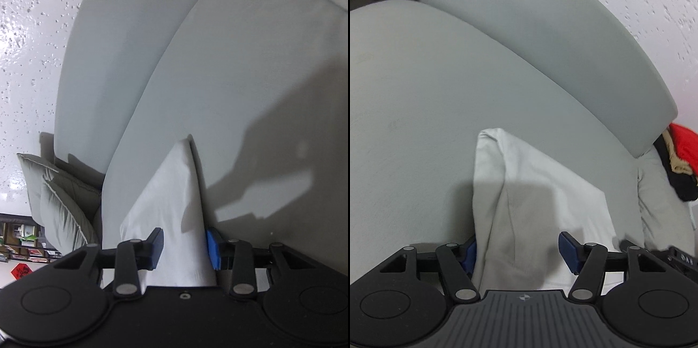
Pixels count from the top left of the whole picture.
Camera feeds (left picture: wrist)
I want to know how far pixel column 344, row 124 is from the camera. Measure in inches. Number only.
2.7
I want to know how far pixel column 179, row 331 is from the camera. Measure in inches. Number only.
1.5
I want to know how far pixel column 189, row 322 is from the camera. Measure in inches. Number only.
1.6
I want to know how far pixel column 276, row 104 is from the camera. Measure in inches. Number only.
4.4
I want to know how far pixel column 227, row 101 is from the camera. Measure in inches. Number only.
6.3
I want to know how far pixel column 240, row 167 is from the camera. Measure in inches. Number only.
5.2
